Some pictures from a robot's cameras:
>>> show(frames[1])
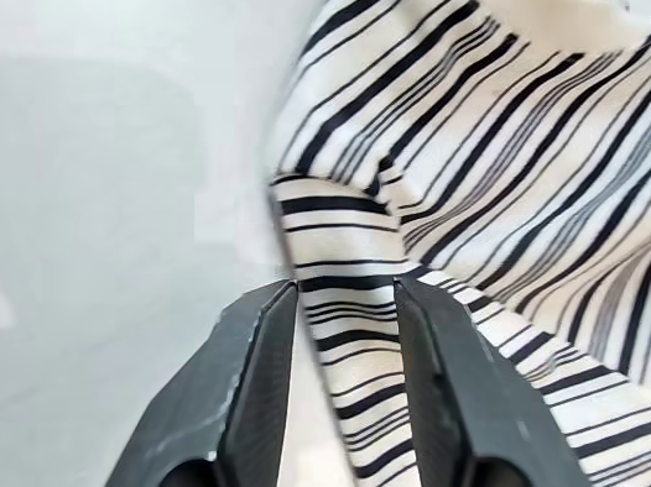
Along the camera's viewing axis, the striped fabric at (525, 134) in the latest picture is 13.9 cm out.
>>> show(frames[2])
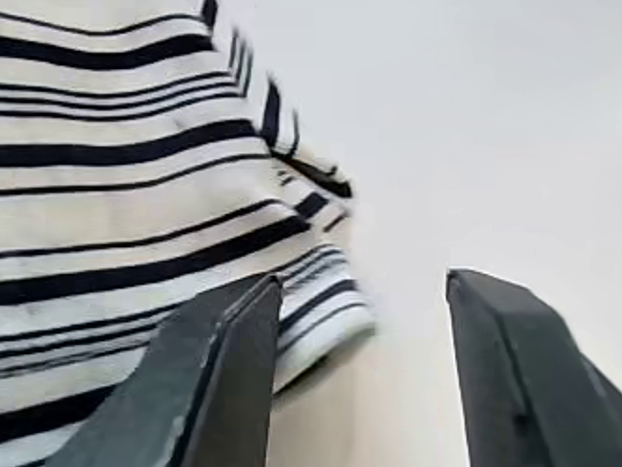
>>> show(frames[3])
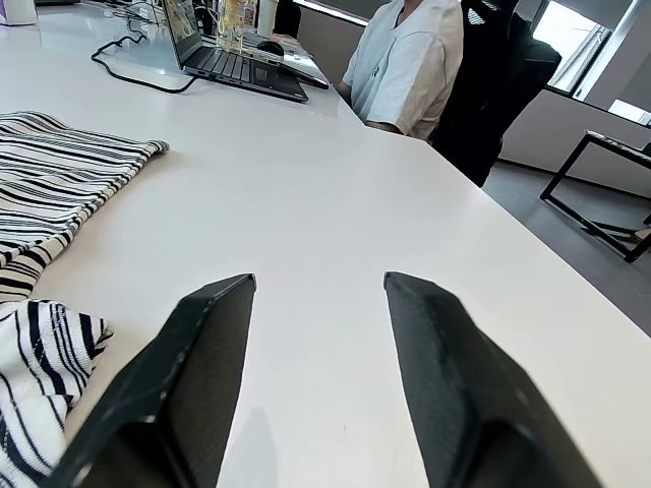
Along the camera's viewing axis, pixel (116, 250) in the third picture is 19.9 cm out.
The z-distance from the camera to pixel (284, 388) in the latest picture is 15.6 cm.
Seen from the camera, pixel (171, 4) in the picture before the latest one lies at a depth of 15.4 cm.
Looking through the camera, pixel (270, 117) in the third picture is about 49.8 cm away.
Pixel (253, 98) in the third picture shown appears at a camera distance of 55.9 cm.
